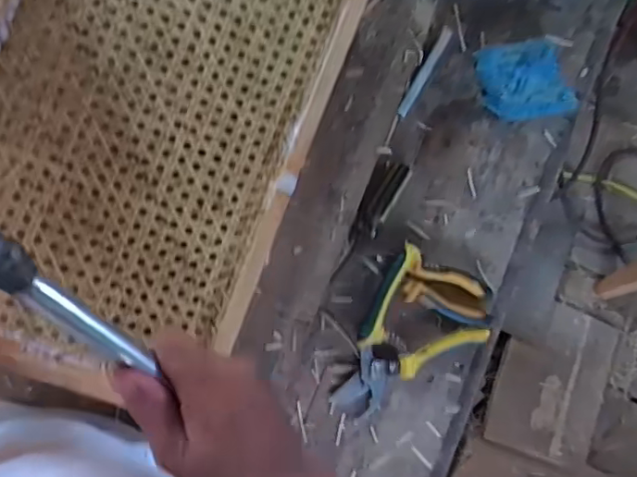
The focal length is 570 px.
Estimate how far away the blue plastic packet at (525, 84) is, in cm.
63.0
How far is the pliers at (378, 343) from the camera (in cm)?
61.2
